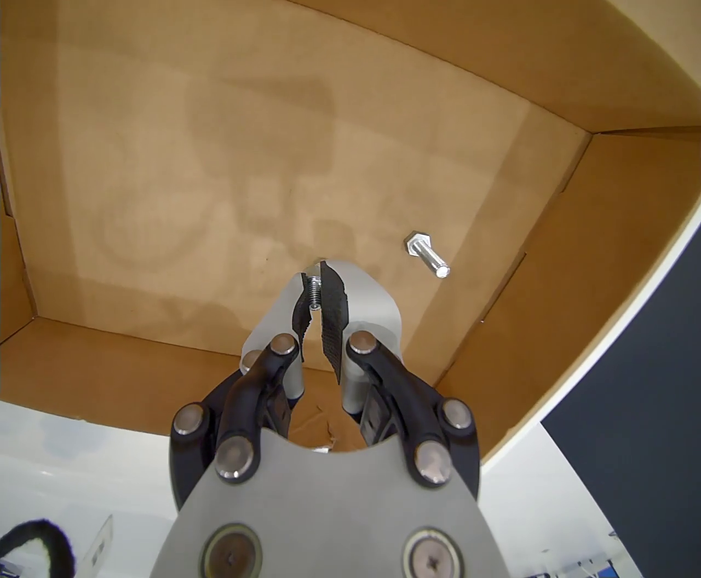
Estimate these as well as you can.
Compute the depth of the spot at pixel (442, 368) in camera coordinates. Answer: about 205 mm
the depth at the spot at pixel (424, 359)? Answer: about 201 mm
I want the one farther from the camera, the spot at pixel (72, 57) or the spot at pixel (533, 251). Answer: the spot at pixel (533, 251)
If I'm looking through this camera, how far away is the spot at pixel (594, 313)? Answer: about 113 mm
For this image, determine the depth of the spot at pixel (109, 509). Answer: about 337 mm
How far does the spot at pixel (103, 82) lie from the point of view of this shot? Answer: about 113 mm
